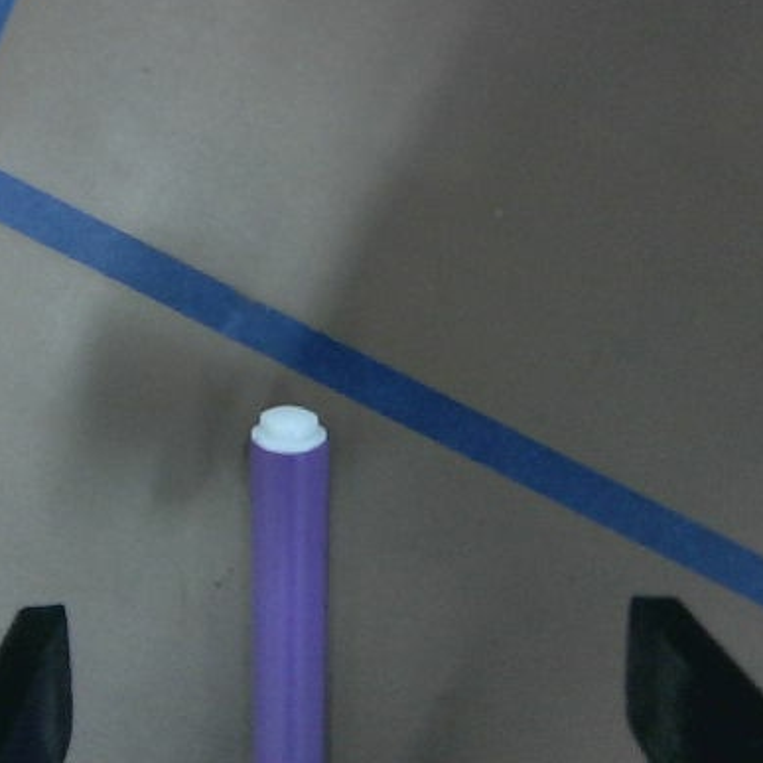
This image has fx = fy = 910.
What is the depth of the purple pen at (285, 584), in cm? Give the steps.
Physical size ≈ 1.5 cm
Opposite edges: (253, 584), (326, 584)
Size in the image = 326 − 253 = 73 px
Distance = focal length × physical size / size in the image = 910 × 1.5 / 73 = 18.7 cm
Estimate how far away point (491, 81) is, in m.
0.18
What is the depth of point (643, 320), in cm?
18.8
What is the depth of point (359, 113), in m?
0.18
